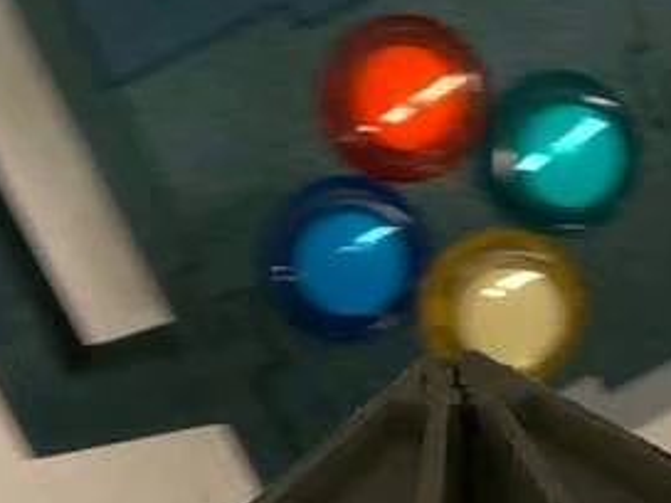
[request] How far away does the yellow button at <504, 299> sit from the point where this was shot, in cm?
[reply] About 21.1 cm.
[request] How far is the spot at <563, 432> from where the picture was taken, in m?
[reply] About 0.107 m.
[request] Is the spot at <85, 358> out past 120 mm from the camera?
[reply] Yes.
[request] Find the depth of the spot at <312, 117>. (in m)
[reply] About 0.209 m.
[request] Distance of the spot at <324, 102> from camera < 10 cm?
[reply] No.
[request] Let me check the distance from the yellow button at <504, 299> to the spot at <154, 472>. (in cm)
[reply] About 13.7 cm.
